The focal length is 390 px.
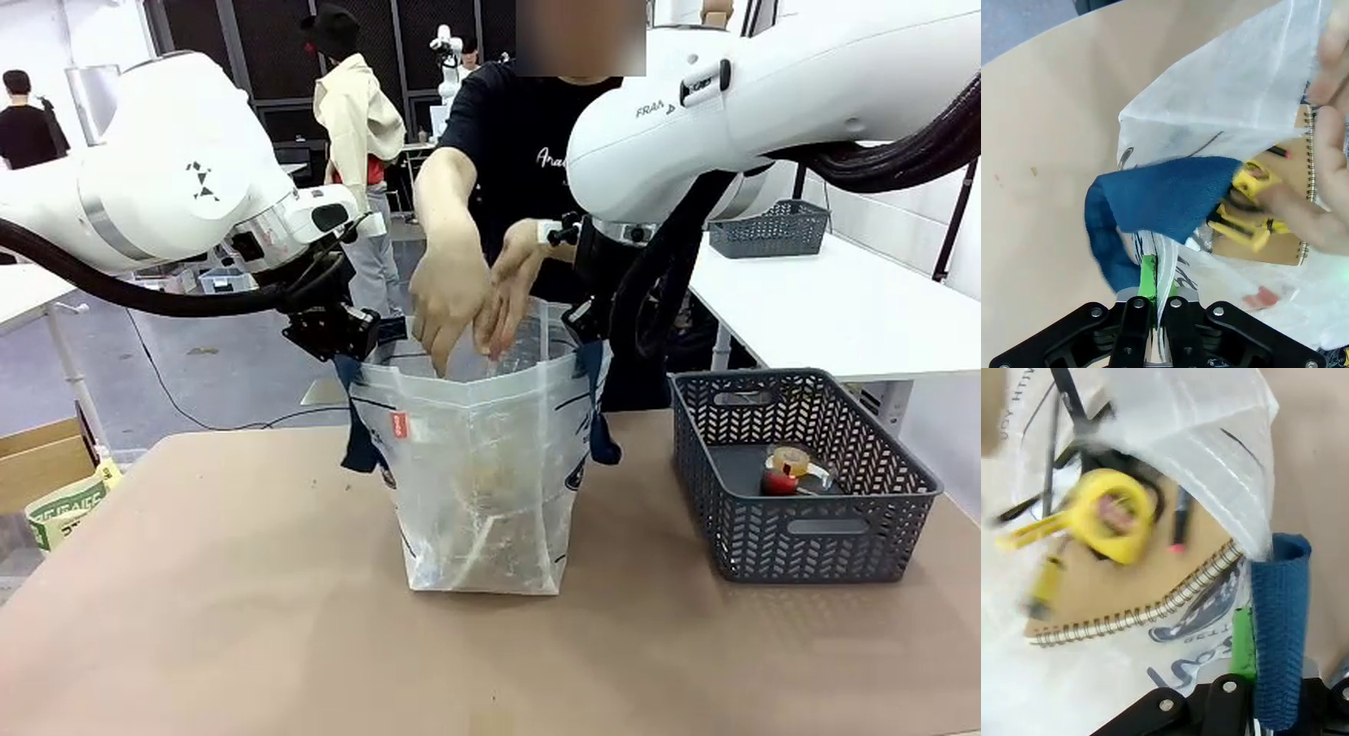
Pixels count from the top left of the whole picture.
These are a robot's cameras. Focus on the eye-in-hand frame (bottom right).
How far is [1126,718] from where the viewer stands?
0.096 m

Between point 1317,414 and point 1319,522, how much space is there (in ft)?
0.325

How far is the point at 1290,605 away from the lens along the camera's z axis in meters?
0.089

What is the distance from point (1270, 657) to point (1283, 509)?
276 mm

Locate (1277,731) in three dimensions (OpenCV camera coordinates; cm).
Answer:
(2.7, 4.5, 8.8)

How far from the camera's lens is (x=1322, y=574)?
0.346m

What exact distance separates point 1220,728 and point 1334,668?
32.0cm

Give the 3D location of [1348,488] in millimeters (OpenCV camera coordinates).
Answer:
(165, -58, 325)

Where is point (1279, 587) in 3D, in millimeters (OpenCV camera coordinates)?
(27, 8, 89)

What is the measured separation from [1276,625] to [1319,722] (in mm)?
28

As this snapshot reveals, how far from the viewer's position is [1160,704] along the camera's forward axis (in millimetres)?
102

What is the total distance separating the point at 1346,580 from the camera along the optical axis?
1.119 ft

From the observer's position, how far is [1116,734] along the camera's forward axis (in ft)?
0.298

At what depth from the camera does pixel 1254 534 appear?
9.8 centimetres

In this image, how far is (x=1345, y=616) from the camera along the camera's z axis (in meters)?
0.347

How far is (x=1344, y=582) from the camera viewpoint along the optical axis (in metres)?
0.342
